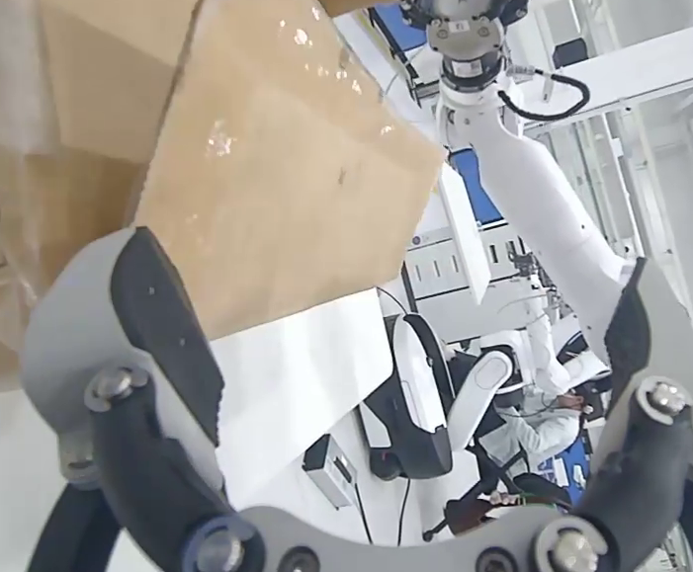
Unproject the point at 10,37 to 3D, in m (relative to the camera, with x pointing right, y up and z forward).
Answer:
(-0.087, 0.064, 0.121)

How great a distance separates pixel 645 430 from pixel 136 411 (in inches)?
3.25

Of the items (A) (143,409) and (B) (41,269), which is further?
(B) (41,269)

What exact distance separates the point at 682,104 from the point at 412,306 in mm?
5121

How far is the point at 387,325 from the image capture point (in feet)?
6.802

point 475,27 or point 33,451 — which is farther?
point 475,27

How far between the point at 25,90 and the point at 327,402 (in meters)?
0.526

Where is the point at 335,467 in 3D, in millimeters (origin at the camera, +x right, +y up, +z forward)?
(-33, -619, 1684)

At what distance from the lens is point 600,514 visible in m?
0.065

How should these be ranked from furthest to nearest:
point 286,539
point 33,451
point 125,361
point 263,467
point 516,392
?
point 516,392
point 263,467
point 33,451
point 125,361
point 286,539

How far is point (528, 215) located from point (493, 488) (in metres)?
2.394

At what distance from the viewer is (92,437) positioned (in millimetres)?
81

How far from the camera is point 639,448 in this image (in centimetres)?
7.2

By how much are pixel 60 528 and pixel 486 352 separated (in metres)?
2.126

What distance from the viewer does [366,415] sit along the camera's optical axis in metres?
2.105

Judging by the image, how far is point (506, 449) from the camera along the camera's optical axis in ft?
8.045

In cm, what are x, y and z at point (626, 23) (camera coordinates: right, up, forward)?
(338.0, 318.9, 506.6)

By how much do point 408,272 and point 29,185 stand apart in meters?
3.018

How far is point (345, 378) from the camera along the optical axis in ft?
2.195

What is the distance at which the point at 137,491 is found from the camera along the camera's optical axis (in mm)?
74

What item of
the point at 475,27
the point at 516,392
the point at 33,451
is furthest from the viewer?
the point at 516,392

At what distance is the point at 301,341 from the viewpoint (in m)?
0.580

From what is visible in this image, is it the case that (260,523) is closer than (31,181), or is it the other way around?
(260,523)
